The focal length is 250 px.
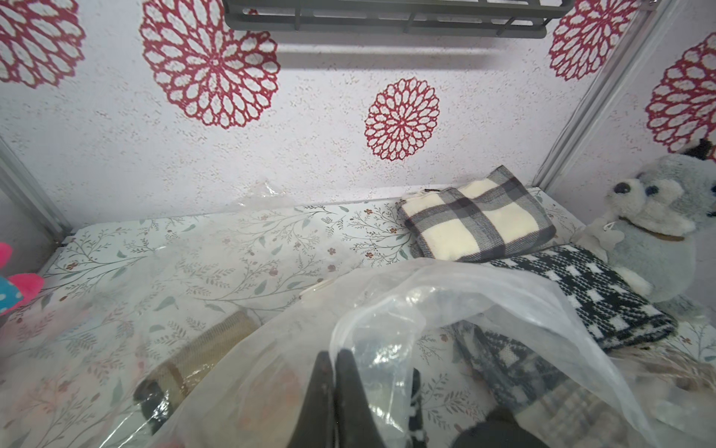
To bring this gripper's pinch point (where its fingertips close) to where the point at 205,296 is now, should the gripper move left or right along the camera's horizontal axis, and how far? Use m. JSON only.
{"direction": "left", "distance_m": 0.221}

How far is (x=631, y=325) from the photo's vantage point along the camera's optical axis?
1.098 feet

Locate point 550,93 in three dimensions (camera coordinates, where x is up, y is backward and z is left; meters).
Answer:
(0.269, -0.562, -0.471)

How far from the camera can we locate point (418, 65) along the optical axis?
0.480 meters

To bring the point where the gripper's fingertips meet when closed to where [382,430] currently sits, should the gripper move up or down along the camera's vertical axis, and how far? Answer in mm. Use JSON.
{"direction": "down", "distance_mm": 30}

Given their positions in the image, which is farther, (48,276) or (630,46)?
(630,46)

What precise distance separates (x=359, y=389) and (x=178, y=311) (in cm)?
41.5

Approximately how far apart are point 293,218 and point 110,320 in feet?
1.084

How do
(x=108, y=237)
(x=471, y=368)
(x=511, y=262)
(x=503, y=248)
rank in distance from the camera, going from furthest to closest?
(x=108, y=237) → (x=503, y=248) → (x=511, y=262) → (x=471, y=368)

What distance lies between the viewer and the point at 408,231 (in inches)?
21.24

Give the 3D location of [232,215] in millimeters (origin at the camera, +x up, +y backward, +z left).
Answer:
(12, -549, 239)

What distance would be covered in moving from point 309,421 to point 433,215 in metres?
0.454

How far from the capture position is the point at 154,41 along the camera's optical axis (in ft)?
1.280

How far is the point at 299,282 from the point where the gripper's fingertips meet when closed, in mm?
351

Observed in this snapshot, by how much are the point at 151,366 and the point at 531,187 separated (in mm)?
926

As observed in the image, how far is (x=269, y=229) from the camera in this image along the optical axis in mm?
522

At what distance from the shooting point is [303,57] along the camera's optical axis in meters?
0.437

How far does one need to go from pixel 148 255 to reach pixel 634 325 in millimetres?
760

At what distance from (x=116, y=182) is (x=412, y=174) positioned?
642 millimetres

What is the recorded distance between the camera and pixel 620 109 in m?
0.537

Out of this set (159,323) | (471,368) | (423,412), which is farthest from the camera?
(159,323)

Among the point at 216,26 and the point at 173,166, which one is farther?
the point at 173,166

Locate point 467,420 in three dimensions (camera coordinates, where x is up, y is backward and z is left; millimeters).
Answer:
(-224, -300, -152)

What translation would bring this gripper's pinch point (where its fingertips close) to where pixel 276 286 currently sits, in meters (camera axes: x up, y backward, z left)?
(-0.053, -0.332, 0.112)

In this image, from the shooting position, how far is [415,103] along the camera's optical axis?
1.718 feet

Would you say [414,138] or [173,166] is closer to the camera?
[173,166]

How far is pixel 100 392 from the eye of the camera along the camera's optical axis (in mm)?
308
